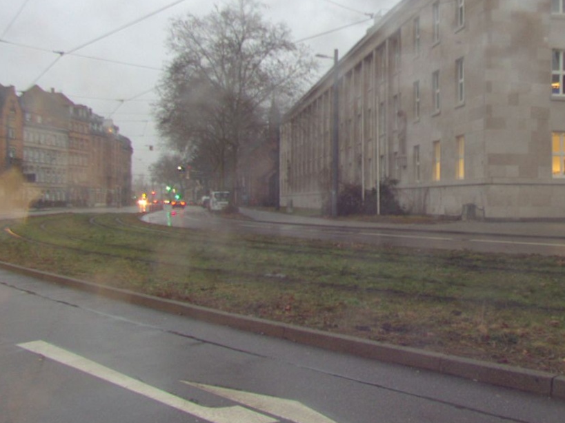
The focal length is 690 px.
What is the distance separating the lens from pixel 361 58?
49.8 meters

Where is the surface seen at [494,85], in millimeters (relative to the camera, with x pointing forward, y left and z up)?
(28143, -9032, 5184)

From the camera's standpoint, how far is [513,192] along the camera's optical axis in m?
28.3

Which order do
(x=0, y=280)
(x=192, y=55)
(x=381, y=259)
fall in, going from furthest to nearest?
1. (x=192, y=55)
2. (x=381, y=259)
3. (x=0, y=280)

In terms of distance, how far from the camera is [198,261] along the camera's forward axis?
610 inches

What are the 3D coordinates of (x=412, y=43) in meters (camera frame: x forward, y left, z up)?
(38.07, -7.44, 9.22)

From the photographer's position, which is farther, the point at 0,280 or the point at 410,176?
the point at 410,176

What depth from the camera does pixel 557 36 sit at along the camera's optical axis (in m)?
28.5

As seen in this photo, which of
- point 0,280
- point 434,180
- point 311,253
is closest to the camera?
point 0,280

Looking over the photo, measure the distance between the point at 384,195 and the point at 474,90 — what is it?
9.19 meters

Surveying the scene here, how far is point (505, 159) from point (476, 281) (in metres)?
18.8

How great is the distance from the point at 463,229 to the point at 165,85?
4041 centimetres

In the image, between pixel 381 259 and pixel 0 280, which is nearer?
pixel 0 280

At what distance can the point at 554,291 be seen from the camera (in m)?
9.60

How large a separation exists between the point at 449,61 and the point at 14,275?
24257 mm

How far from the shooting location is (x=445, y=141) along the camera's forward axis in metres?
32.8

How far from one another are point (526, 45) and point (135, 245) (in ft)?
59.7

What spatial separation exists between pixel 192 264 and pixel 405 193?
86.7 ft

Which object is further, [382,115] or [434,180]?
[382,115]

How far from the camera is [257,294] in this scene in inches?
379

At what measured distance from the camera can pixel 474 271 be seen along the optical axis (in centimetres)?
1263

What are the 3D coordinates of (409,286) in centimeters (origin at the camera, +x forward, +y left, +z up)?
(1030, -193, -111)

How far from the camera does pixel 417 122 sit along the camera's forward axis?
3710cm
